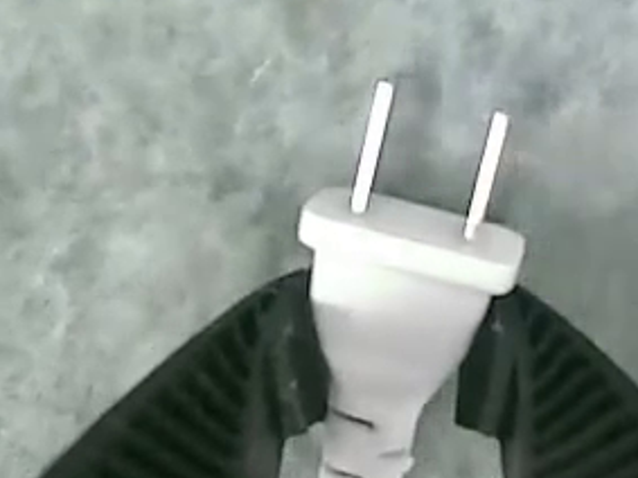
> Distance of the white plug @ (402, 264) from the lens? In millimeters, please.
113 mm
> The spot at (219, 165) or the spot at (181, 436): which one is farther away from the camera?
the spot at (219, 165)
> Depth of the spot at (499, 264) from the viewer? In millimeters, please.
111 mm
> what is distance of the spot at (526, 447) to the camera
In millimeters, please.
99 mm
> what depth is the spot at (607, 113) at
In millimeters, please.
116 mm
> What's the camera's distance to the spot at (172, 197)? In millimeters, please.
126 mm
> What distance is the spot at (497, 156) from the camera at? In millimeters, please.
118 mm
